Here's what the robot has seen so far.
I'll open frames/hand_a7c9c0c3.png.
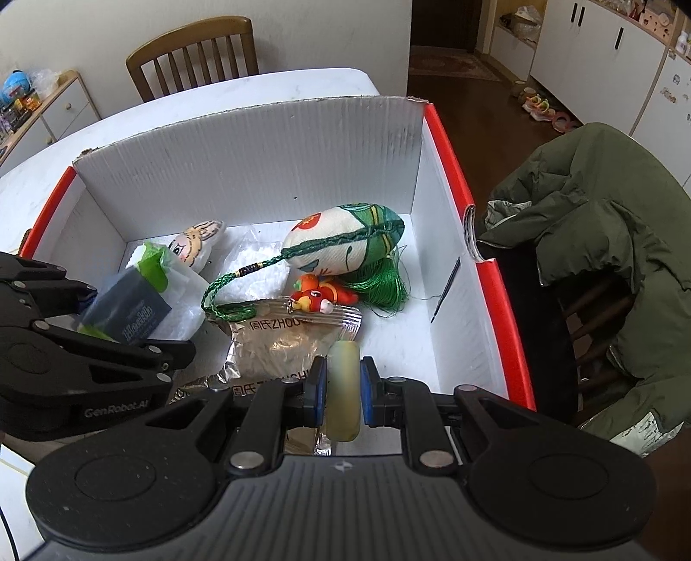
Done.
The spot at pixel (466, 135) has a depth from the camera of 152.6 centimeters.
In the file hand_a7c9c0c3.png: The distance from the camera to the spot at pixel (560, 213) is 44.8 centimeters.
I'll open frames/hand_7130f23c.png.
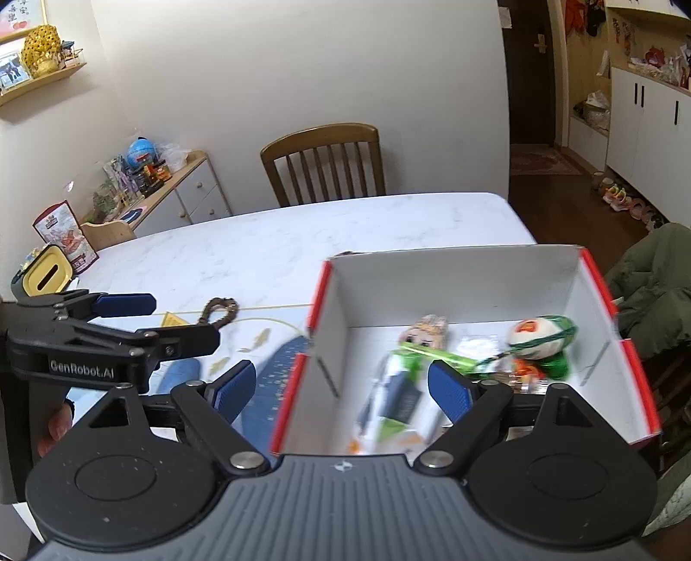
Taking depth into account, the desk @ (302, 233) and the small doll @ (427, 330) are 33.9 centimeters apart.
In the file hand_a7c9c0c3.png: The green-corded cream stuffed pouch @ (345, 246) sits 17.5 centimeters from the camera.
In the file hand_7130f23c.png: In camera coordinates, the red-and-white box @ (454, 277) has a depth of 32.4 centimeters.
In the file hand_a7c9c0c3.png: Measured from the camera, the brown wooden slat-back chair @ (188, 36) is 70.4 centimeters away.
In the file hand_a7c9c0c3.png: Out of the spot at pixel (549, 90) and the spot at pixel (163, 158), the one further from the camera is the spot at pixel (549, 90).
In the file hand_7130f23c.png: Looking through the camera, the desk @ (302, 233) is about 59.1 centimeters away.
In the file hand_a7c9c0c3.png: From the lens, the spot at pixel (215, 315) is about 17.1 centimeters away.
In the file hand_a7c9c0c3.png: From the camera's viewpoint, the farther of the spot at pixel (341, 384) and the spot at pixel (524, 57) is the spot at pixel (524, 57).
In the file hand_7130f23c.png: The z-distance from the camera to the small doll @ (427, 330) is 33.4 centimeters.
